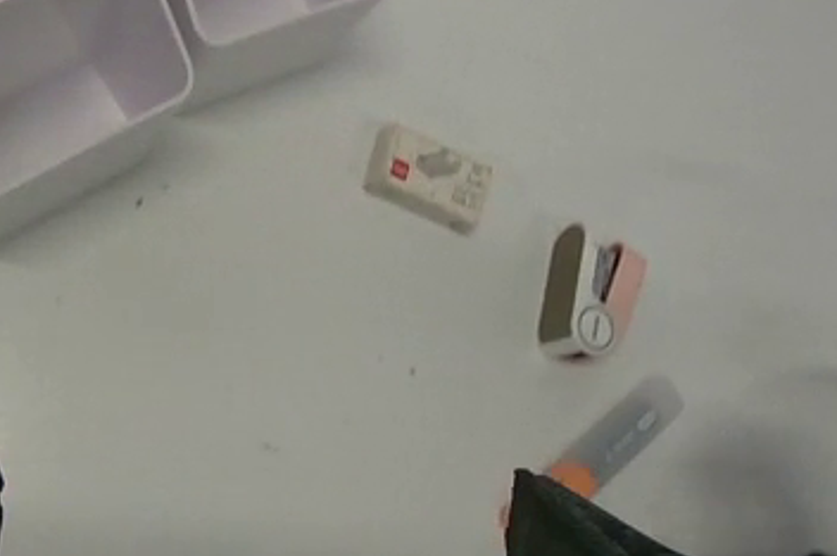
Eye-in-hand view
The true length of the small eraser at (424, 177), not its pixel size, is 56 mm.
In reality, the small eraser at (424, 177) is 32 mm wide.
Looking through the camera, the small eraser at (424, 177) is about 422 mm away.
